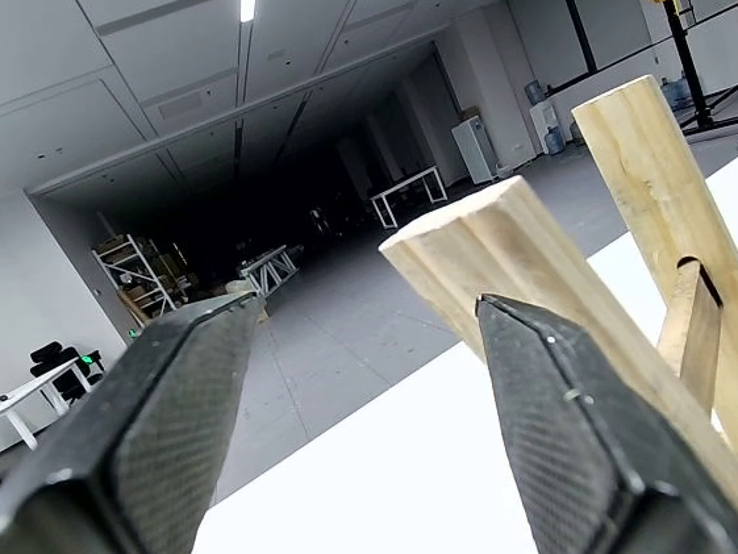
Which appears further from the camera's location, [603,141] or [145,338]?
[603,141]

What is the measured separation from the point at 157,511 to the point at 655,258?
0.24 metres

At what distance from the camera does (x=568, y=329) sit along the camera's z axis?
6.9 centimetres

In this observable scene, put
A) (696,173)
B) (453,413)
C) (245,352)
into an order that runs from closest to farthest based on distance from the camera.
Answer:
(245,352), (696,173), (453,413)

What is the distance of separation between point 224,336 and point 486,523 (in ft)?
0.91

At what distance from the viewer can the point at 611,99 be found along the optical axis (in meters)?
0.20

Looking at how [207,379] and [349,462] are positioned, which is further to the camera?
[349,462]

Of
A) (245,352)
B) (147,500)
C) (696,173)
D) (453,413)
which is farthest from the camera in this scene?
(453,413)

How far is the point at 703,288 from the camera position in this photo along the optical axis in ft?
0.61

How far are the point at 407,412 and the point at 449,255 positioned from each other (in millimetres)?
377

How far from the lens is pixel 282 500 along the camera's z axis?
40.5 cm

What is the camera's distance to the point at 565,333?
0.222 ft

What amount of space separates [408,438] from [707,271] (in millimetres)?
297

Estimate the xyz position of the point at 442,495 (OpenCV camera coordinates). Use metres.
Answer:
(0.060, 0.177, 0.318)

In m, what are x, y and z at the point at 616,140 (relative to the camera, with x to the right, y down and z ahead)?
(0.127, -0.070, 0.203)

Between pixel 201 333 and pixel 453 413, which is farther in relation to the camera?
pixel 453 413

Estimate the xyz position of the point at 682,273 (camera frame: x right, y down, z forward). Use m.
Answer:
(0.157, -0.002, 0.197)

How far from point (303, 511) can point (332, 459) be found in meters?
0.06

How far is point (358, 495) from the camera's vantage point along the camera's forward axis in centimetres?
36.1

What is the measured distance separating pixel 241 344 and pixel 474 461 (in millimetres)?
308

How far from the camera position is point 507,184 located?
98mm

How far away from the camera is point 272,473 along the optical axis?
459 mm

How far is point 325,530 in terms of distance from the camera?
340 millimetres
